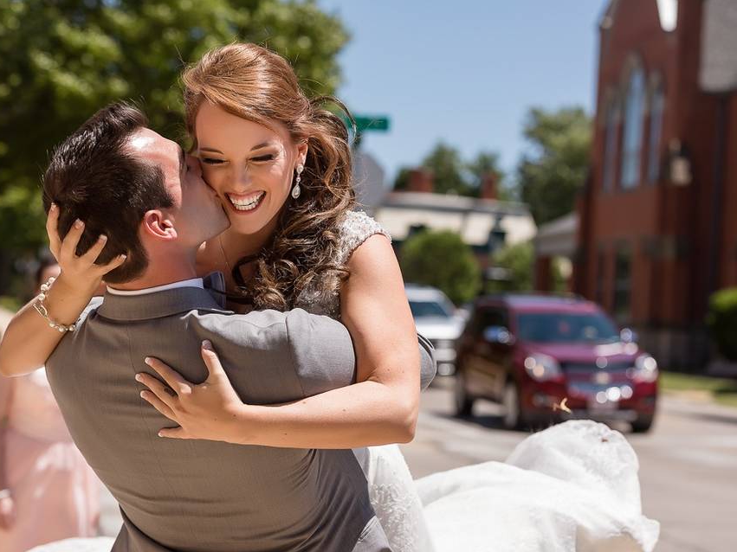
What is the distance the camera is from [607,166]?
35.8 metres

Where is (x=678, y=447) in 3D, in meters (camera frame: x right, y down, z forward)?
(3.86, 2.14, 13.95)

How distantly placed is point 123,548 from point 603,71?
3569cm

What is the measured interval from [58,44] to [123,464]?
1015 inches

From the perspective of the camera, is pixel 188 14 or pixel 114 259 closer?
pixel 114 259

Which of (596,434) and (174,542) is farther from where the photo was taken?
(596,434)

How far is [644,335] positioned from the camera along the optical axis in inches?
1242

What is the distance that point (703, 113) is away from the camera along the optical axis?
30.6 metres

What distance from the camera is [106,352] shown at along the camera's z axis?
1.97 m

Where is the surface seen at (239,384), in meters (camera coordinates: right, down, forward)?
(-0.22, 0.19, 1.91)

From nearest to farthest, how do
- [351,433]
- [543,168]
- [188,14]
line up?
[351,433] → [188,14] → [543,168]

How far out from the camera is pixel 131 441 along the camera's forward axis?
6.56ft

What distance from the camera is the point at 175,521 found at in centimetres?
203

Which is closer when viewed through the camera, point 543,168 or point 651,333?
point 651,333

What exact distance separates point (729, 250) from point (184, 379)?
29535mm

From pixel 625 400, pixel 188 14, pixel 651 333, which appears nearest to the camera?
pixel 625 400

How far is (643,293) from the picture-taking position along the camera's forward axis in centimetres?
3183

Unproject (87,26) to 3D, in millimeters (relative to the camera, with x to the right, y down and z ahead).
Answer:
(-6766, -6006, 27019)

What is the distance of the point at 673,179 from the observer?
30.3 meters

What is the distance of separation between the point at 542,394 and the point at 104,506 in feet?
27.1

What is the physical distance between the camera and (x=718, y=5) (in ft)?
103

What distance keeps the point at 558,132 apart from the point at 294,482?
7745cm

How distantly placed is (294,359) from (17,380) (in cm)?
267
